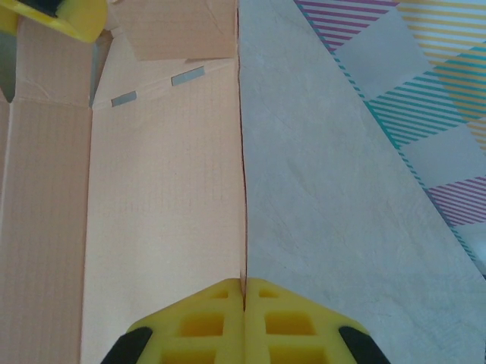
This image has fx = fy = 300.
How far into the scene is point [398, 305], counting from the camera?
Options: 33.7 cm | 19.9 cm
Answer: 33.7 cm
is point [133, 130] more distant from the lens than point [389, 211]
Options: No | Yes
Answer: No
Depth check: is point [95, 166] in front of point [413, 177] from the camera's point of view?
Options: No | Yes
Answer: Yes
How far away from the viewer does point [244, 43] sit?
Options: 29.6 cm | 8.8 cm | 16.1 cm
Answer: 29.6 cm
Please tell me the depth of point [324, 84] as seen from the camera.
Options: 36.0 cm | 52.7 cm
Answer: 36.0 cm
